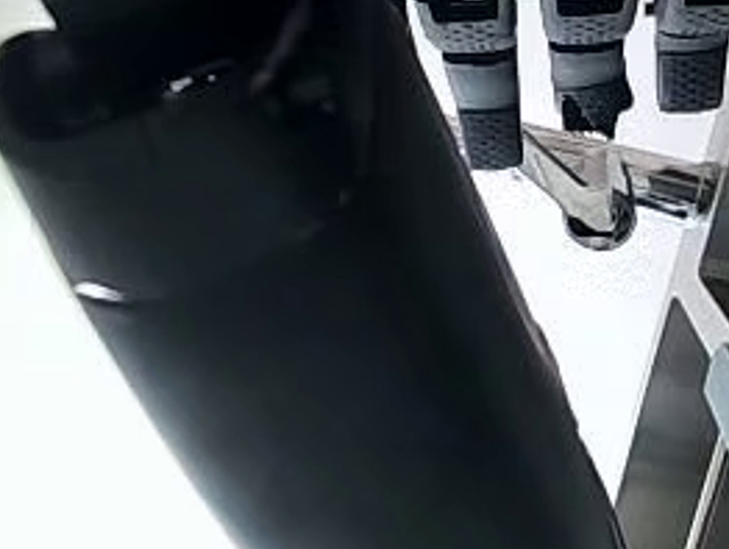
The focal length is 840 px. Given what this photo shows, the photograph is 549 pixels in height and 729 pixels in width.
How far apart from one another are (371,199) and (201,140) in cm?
1.3

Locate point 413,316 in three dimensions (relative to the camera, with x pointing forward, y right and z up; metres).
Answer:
(0.067, 0.004, -0.003)

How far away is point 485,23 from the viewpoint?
0.146 meters

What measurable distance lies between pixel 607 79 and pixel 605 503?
117mm

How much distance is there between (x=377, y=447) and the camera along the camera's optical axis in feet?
0.236

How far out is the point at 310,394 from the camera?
69 mm

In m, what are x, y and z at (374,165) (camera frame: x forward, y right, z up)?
(0.062, 0.001, 0.008)

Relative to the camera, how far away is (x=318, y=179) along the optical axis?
6.1 cm

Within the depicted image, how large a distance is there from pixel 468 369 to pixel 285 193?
0.072 feet

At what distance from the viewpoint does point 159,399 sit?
0.073 metres

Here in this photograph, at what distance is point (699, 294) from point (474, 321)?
440mm

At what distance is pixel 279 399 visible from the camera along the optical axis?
0.229 feet

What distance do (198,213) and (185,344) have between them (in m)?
0.012

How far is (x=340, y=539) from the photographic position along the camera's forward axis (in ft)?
0.256

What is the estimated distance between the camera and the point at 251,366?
6.8 cm

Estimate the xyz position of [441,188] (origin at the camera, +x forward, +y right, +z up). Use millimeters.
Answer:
(66, 6, 7)

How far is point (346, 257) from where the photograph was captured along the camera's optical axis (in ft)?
0.210
